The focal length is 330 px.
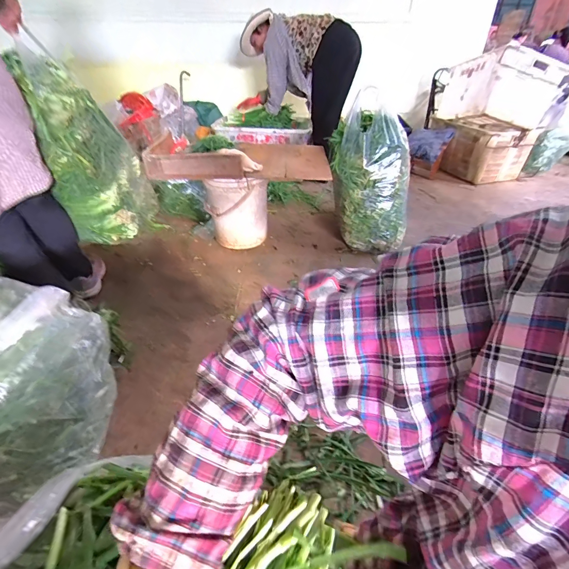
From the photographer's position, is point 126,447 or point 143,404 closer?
point 126,447

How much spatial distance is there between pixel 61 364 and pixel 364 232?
1.345m

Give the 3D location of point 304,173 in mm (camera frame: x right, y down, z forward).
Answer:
(88, -478, 1419)

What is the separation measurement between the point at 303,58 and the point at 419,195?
4.042ft

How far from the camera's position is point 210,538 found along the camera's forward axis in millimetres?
239

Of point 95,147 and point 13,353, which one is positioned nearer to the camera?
point 13,353

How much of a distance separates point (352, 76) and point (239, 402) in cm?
274.7

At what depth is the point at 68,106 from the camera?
101.1 centimetres

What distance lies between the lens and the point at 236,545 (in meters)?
0.278

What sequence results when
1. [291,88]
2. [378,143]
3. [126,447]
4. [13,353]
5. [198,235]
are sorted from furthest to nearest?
[291,88], [198,235], [378,143], [126,447], [13,353]

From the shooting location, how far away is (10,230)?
1.084m

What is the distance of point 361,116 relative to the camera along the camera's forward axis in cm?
152.5

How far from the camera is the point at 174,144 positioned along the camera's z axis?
1701 mm

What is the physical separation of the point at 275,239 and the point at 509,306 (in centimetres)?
167.7

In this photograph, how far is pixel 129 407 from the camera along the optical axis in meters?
0.997

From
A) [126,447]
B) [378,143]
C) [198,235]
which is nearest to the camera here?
[126,447]

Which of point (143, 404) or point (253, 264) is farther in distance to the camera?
point (253, 264)

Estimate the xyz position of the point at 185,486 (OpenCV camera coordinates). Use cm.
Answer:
(-7.2, 14.7, 24.0)

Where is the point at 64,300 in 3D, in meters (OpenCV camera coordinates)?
(-0.575, 0.041, 0.861)

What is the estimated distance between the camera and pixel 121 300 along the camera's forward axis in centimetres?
143.4

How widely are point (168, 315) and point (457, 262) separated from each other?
1253 mm

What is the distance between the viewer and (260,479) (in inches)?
10.95

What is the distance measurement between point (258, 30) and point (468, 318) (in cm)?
285.8
